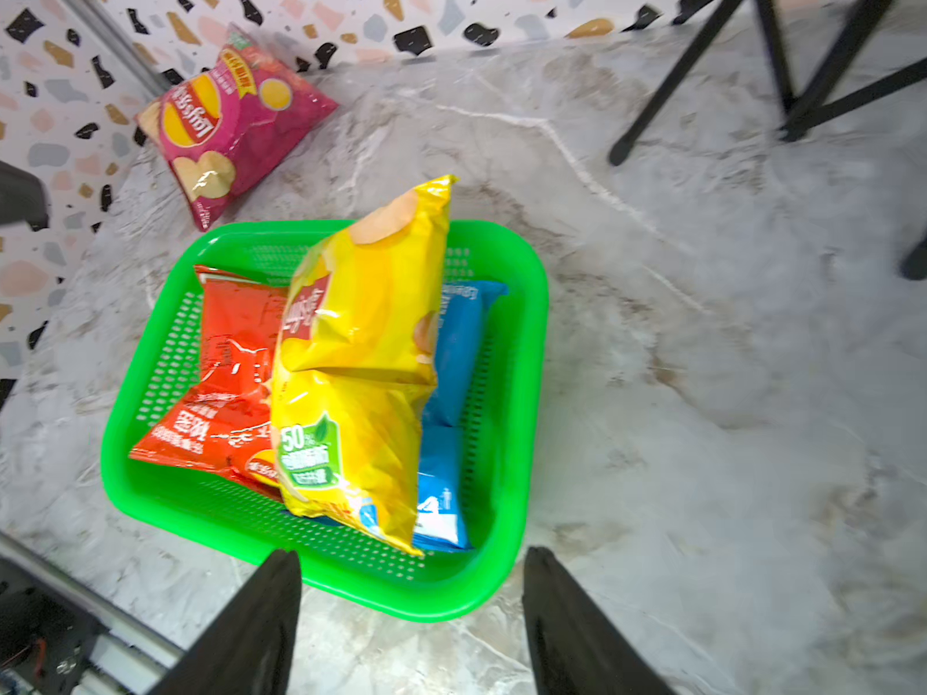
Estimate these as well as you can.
Input: Distance the end effector must still advance to come level with the basket at x=520, y=337?
Output: roughly 184 millimeters
Input: How far sideways must you move the gripper to be aligned with the red bag at x=224, y=372?
Output: left 173 millimeters
Input: Relative to the hand, does the basket at x=520, y=337 fall on the left or right?
Output: right
